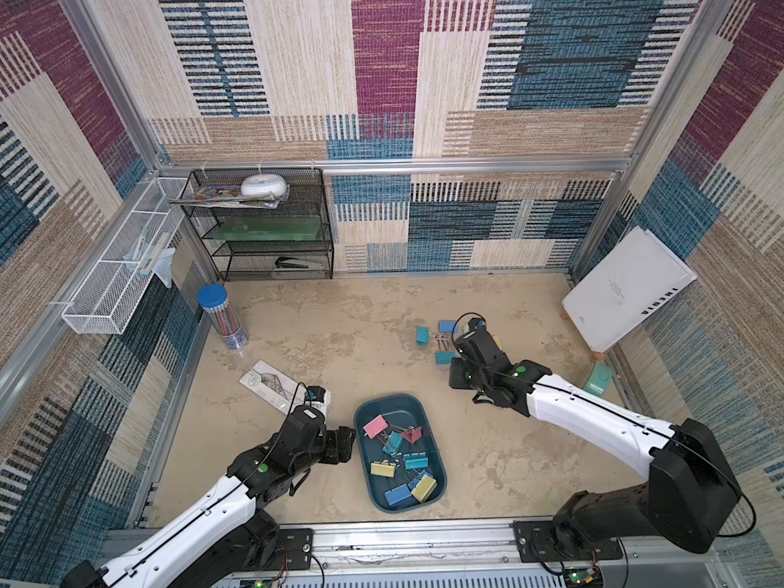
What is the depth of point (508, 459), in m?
0.861
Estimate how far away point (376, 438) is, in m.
0.877
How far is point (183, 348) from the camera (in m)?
1.079
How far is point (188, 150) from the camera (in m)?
0.930
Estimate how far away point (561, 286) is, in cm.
120.2
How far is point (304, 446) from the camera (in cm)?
63.6
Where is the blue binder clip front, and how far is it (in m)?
(397, 495), 0.804 m
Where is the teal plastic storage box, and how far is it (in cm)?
(403, 467), 84.4 cm
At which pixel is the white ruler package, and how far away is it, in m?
(279, 388), 0.975 m
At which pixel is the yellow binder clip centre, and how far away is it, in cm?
(385, 468), 82.6 cm
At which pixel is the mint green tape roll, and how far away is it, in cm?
(601, 374), 84.9 cm
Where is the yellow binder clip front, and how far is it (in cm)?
(422, 491), 78.7 cm
